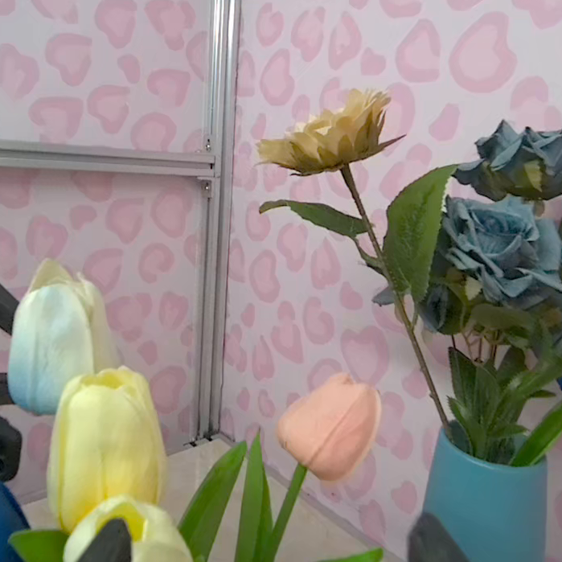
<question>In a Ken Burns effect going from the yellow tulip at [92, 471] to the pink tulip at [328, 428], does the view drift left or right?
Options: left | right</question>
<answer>right</answer>
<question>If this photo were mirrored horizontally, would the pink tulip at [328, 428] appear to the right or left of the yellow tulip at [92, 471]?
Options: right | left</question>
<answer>left</answer>
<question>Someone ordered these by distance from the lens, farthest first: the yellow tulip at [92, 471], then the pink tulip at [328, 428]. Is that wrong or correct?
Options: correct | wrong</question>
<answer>wrong</answer>
